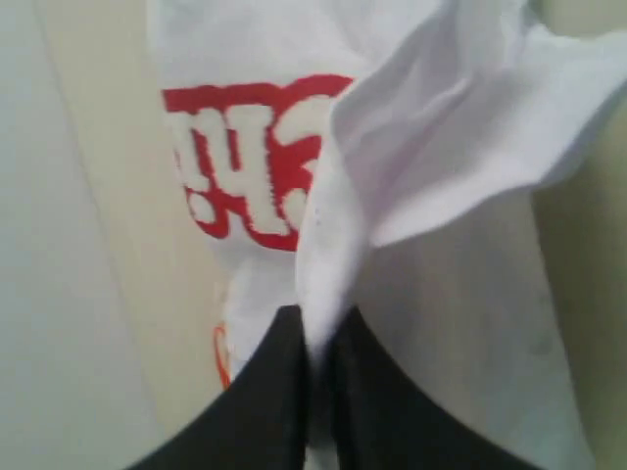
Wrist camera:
Let me know the depth of the spot at pixel (194,264). Measure in mm. No need to be exact. Just the number.
390
How far are the spot at pixel (155,328) and the spot at pixel (111,30) from each other? Measure in mm. No need to be exact. Just the number.
273
I'd like the distance from the camera to the spot at pixel (94,41). Measure in mm. No need to be exact. Just the number.
364
How long would a straight line from the spot at pixel (94,41) to the spot at pixel (623,320) be? Measure in mm. No need to be exact. Just the number.
376
Estimate the distance between the camera and the spot at pixel (155,328). Measure in mm. No need to be exact. Just the number.
473
Can you tell how far the spot at pixel (83,207) is from the camera? Measure in mm. No need to be exact. Just the number.
465
Compare the depth of the spot at pixel (176,454) and the spot at pixel (623,320). Which is farther?
spot at pixel (623,320)
